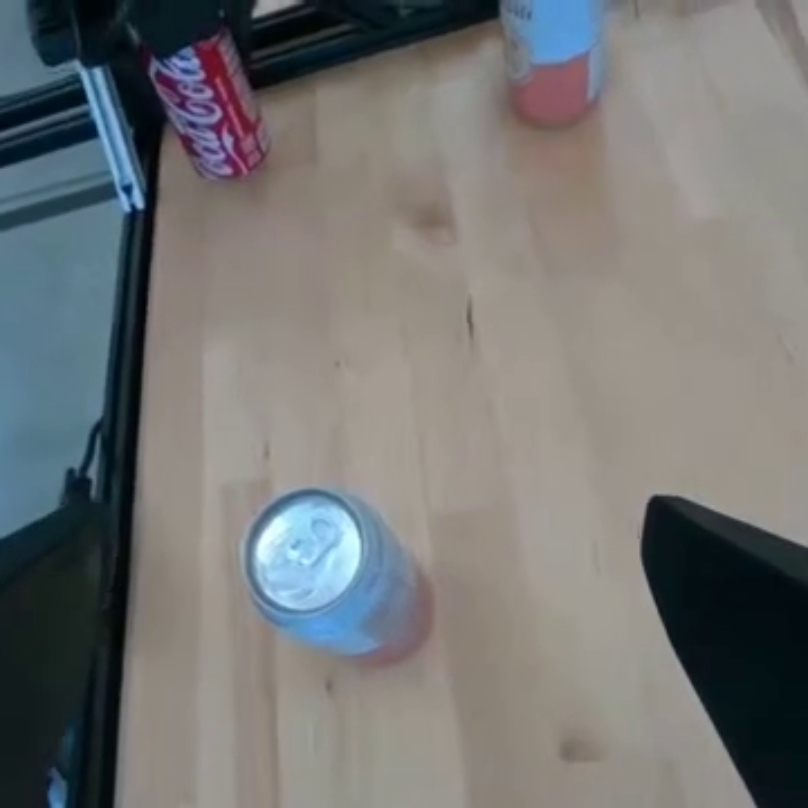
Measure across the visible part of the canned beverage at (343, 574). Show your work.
True size ≈ 5.8 cm
Edges: (287, 631), (389, 529)
Size in the image = √((389 − 287)² + (631 − 529)²) = 144 px
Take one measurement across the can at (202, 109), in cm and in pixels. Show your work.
True size ≈ 6.7 cm
Edges: (170, 123), (251, 90)
Size in the image = √((251 − 170)² + (123 − 90)²) = 87 px
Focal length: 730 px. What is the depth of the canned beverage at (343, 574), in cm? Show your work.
Depth = focal length × true size / size in the image = 730 × 5.8 / 144 = 29.4 cm
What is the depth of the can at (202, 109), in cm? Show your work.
Depth = focal length × true size / size in the image = 730 × 6.7 / 87 = 56.2 cm
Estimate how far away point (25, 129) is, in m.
0.71
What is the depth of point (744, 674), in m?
0.09
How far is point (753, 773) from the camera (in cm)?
8.6
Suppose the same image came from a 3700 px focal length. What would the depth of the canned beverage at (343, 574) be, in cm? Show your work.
Depth = focal length × true size / size in the image = 3700 × 5.8 / 144 = 149.0 cm
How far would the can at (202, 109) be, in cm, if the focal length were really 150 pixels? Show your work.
Depth = focal length × true size / size in the image = 150 × 6.7 / 87 = 11.6 cm
